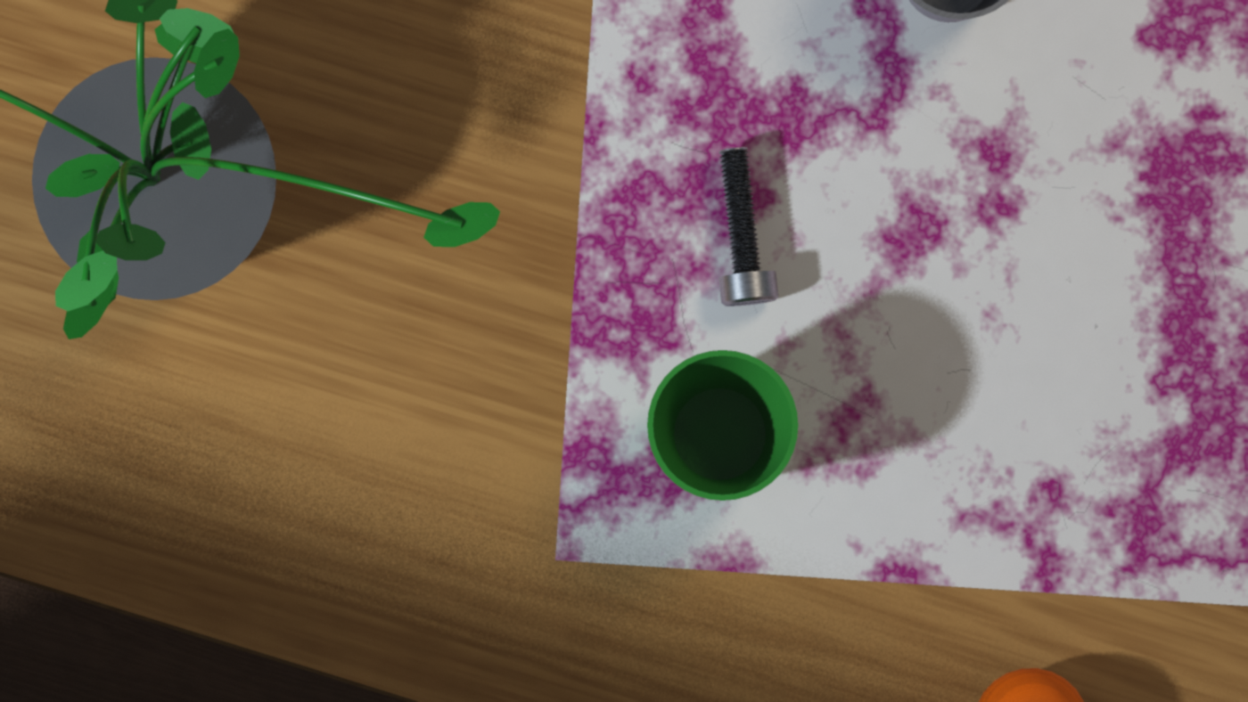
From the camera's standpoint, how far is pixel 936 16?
2.802 m

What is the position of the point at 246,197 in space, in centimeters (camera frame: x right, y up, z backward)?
(-19.2, 7.8, -275.2)

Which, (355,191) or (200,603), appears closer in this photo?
(355,191)

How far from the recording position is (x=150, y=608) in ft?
9.344

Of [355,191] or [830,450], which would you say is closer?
[355,191]

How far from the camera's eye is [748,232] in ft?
9.330

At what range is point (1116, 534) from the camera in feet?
9.354

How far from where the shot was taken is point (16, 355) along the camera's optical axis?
285.8cm

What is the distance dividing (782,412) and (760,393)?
3.0 centimetres

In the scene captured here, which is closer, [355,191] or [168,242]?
[355,191]

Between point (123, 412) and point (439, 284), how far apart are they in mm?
180

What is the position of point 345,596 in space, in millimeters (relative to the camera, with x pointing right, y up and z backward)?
(-147, -129, -2849)

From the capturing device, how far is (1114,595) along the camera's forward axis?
2849 mm

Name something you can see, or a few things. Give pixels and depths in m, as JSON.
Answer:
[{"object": "cup", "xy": [722, 425], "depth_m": 2.851}]

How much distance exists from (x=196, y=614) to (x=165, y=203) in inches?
9.24

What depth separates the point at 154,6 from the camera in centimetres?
264.9

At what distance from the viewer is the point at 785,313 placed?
2.859 metres

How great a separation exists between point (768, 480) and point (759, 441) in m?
0.085
